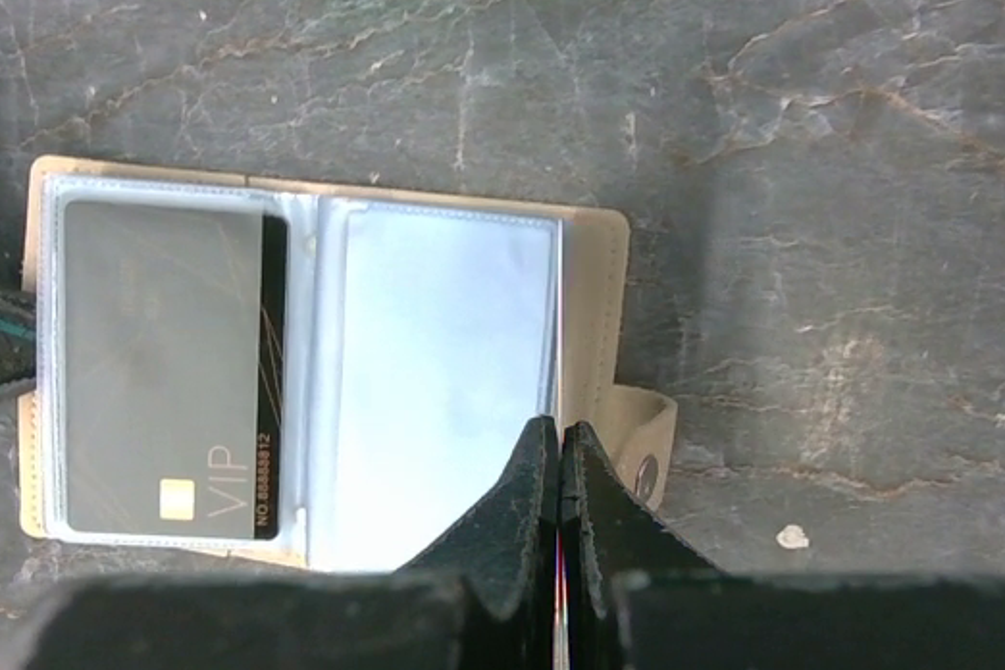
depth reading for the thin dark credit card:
0.189 metres
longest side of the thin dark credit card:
0.085 metres
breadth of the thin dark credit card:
0.055 metres
